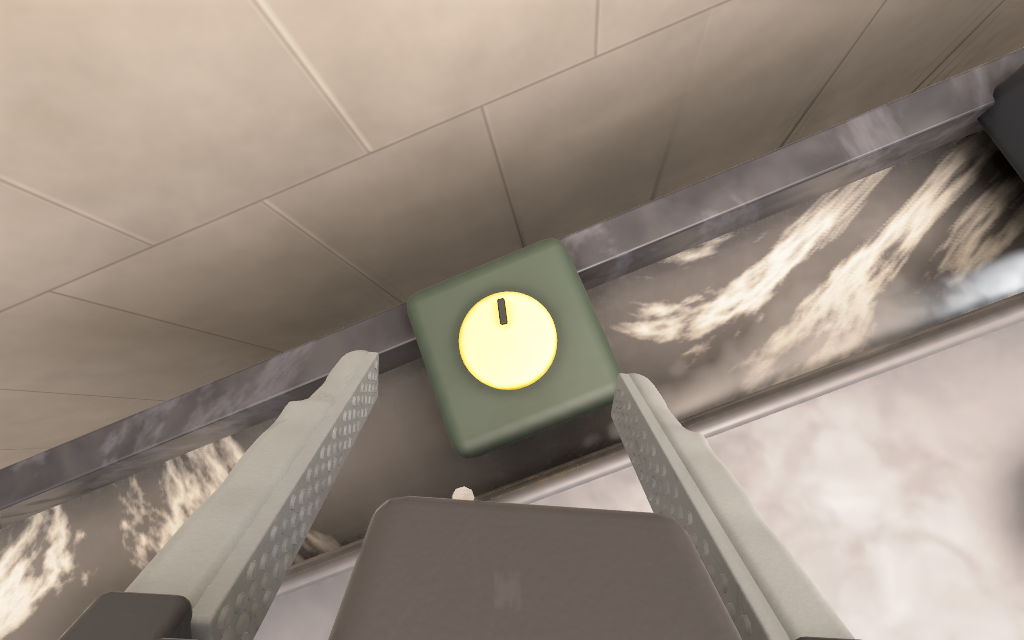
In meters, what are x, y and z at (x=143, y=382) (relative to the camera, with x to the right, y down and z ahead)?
(-0.797, 0.135, 1.049)

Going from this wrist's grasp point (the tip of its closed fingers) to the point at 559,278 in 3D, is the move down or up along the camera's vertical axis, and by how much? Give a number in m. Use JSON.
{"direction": "up", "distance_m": 0.045}

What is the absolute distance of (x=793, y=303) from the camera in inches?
11.97

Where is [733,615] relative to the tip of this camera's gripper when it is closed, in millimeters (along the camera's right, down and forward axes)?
(43, 28, -84)

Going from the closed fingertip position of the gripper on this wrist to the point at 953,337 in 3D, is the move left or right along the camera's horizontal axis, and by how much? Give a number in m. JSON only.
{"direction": "right", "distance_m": 0.192}

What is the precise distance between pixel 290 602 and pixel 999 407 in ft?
1.39

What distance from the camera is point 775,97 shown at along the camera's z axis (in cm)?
90.1

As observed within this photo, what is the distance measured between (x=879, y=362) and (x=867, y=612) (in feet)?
0.48

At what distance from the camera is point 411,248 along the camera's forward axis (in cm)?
92.9

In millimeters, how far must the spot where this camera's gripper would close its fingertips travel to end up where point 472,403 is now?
94

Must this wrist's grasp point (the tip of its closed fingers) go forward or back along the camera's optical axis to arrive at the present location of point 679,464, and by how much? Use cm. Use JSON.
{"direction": "back", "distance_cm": 5.1}

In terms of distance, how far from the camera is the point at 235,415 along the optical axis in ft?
0.96

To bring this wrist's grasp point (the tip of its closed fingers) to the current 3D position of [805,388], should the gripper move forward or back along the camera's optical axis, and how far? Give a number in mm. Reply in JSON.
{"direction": "forward", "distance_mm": 42}

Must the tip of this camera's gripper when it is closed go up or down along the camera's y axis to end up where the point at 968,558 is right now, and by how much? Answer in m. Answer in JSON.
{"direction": "down", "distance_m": 0.103}

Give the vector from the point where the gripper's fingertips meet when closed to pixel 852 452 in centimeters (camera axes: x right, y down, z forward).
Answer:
(19.7, 5.2, 10.6)

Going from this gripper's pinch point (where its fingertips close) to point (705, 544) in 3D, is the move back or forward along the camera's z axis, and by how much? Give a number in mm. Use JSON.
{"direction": "back", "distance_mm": 72}

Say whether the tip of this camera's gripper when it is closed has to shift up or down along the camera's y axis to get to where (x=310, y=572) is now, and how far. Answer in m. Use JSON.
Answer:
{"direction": "down", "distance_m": 0.092}

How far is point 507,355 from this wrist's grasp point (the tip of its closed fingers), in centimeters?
8.3

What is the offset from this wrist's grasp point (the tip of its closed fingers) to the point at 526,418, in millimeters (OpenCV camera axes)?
(12, 29, 85)
